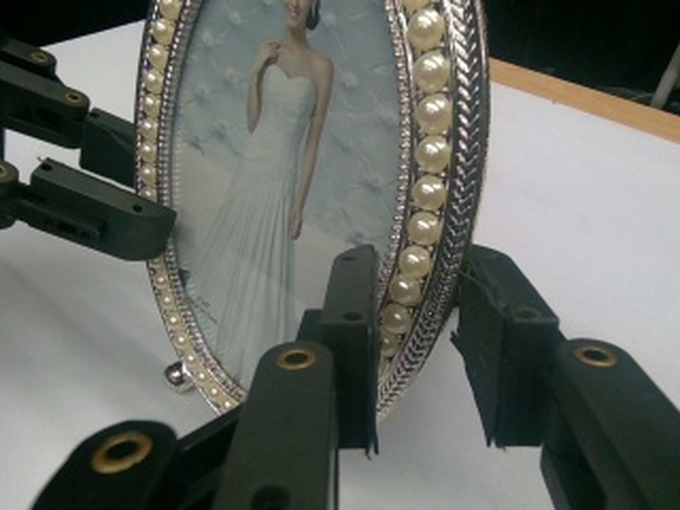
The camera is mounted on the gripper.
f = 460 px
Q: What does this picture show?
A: Dark robot grippers are positioned around an oval picture frame decorated with pearls, which holds a photo of a woman in a long pale dress.
Q: camera to pixel (598,69) distance pls
A: about 1.464 m
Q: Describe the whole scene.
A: An oval, silver-coloured picture frame trimmed with pearl-like beads stands on a white surface, holding a picture of a woman in a strapless pale gown. Black gripper fingers with brass-coloured pivots reach in from the bottom, with one on either side of the frame's right edge, and more dark gripper parts reach in from the left. The background is mostly dark, with a light brown edge along the table at the upper right.
Q: Is the long white dress located at (270,200) in excess of 0.1 m from the lens?
A: yes
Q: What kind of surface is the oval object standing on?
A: A white tabletop
Q: Camera-to-pixel (362,177) range?
A: about 0.111 m
